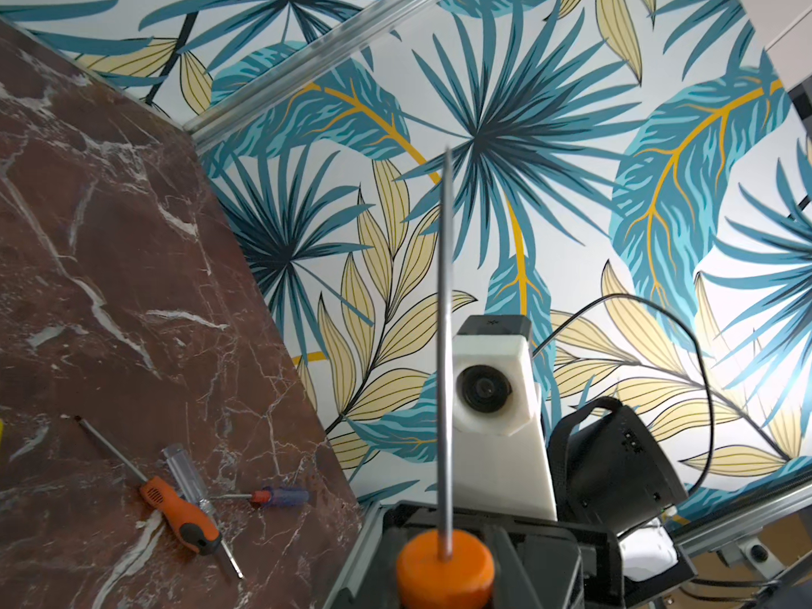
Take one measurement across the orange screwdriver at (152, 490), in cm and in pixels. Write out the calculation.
Physical span ≈ 15.7 cm
Edges: (73, 417), (216, 549)
Span in pixels = √((216 − 73)² + (549 − 417)²) = 195 px
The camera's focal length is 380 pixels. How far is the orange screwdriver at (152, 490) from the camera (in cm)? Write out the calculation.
Distance from the camera = focal length × physical span / span in pixels = 380 × 15.7 / 195 = 30.6 cm
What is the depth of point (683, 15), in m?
0.64
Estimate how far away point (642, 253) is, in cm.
66.3
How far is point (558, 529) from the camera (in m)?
0.16
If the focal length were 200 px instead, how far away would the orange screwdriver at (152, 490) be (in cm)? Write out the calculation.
Distance from the camera = focal length × physical span / span in pixels = 200 × 15.7 / 195 = 16.1 cm
